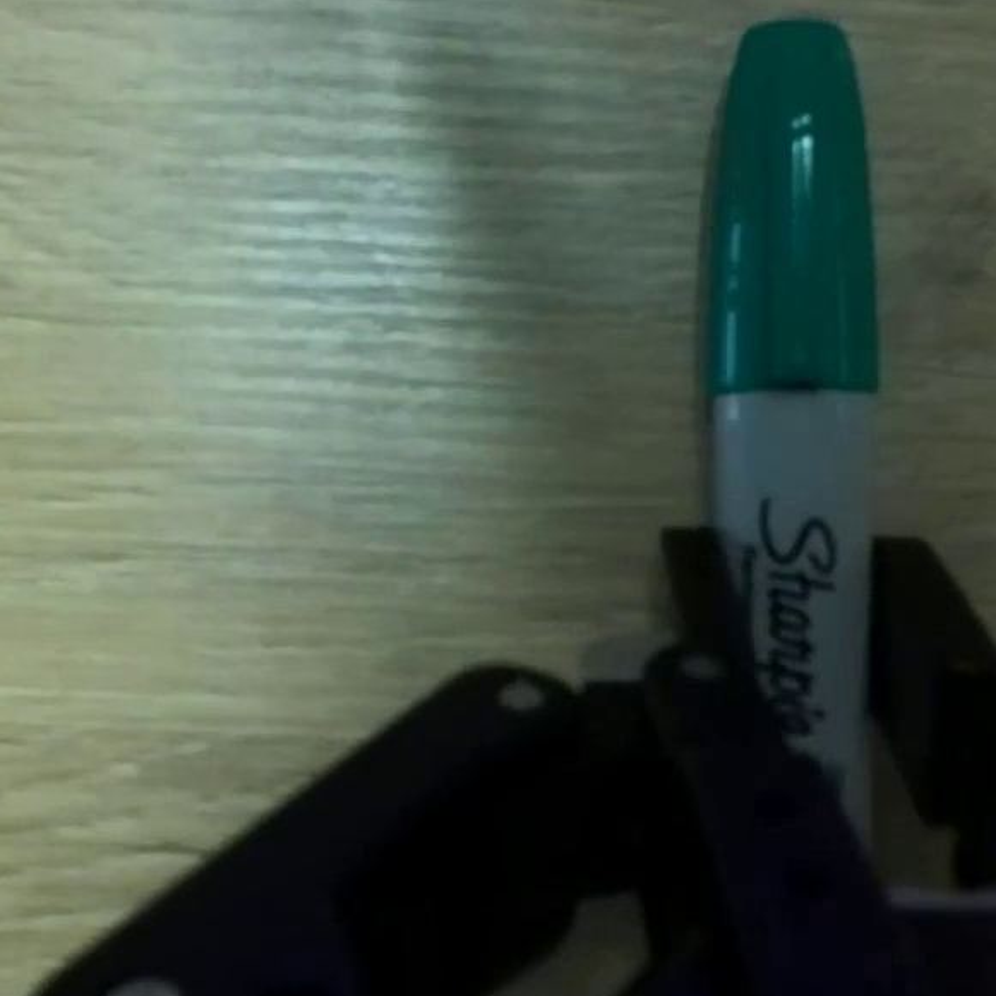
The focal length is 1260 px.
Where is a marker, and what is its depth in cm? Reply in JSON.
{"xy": [789, 357], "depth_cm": 16.1}
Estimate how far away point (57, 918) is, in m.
0.174
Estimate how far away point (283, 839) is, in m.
0.100
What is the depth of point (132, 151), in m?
0.179
